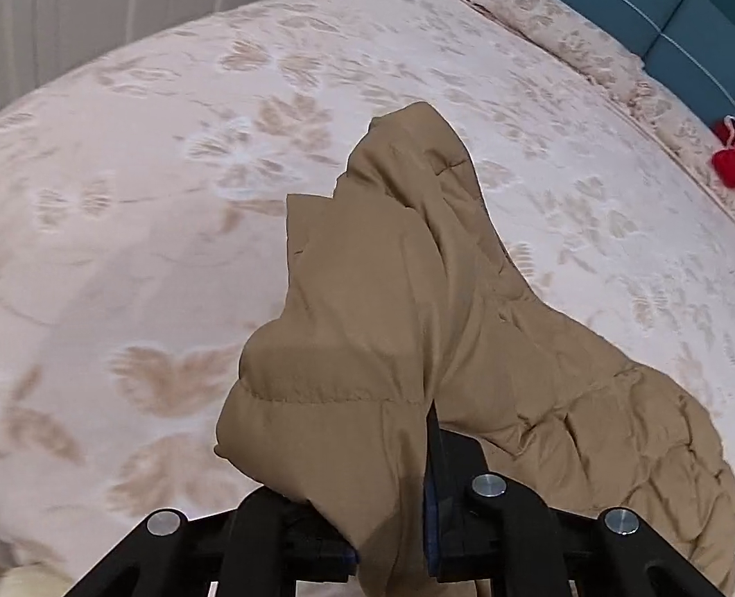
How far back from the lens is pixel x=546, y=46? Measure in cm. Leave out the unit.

111.7

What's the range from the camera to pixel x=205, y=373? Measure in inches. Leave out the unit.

9.8

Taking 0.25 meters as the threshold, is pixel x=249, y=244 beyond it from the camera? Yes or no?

yes

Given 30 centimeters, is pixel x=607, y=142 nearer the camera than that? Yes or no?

no

